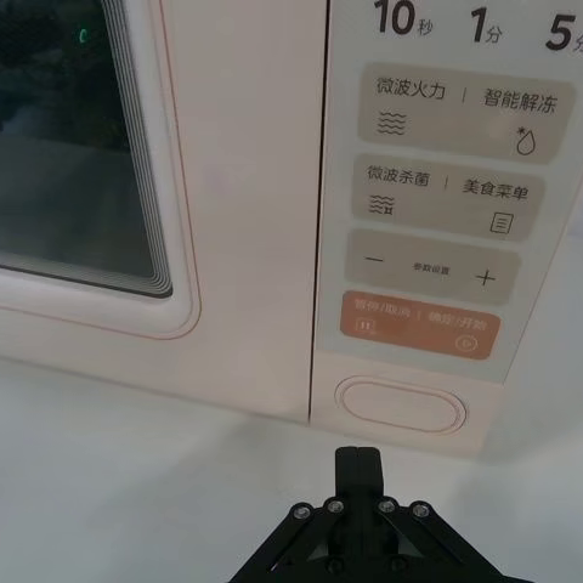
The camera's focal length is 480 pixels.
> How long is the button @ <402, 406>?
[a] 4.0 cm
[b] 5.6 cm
[b]
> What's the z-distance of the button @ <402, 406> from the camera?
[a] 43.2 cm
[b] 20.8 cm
[b]
